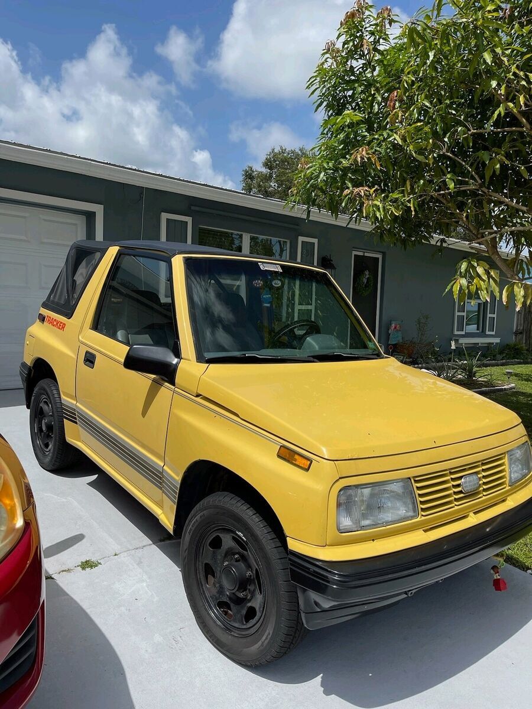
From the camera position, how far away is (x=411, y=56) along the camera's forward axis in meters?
5.41

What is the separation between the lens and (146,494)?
297 centimetres

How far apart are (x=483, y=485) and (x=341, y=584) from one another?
97 cm

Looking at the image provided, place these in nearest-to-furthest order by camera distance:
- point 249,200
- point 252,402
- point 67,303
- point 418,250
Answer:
point 252,402 → point 67,303 → point 249,200 → point 418,250

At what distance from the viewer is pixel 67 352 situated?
3869mm

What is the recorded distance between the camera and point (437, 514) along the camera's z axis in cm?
217

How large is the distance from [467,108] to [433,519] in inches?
198

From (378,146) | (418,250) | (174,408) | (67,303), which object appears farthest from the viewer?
(418,250)

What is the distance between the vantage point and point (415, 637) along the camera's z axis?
8.63 feet

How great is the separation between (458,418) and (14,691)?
83.7 inches

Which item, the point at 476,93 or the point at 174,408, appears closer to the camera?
the point at 174,408

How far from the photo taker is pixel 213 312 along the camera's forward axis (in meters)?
2.91

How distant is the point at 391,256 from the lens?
12516 millimetres

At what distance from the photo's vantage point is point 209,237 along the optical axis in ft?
30.7

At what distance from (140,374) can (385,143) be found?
4.02m

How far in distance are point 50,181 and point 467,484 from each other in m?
7.20

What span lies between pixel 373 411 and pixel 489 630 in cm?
142

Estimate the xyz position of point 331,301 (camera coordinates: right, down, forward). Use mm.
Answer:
(477, -386, 3695)

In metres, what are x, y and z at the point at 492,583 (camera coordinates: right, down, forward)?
(1.40, 1.42, 3.13)

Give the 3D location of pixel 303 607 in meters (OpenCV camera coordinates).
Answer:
(0.14, 0.98, 1.95)

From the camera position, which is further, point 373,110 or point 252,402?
point 373,110

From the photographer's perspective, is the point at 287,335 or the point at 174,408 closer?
the point at 174,408

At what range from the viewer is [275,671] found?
234cm
